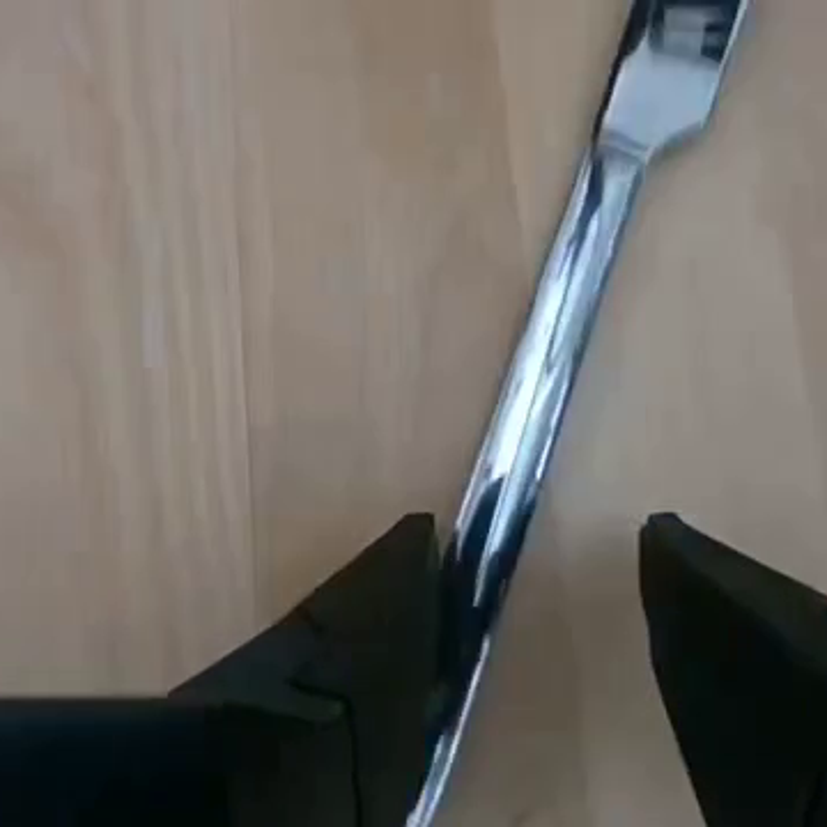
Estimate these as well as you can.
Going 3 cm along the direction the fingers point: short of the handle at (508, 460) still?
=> no
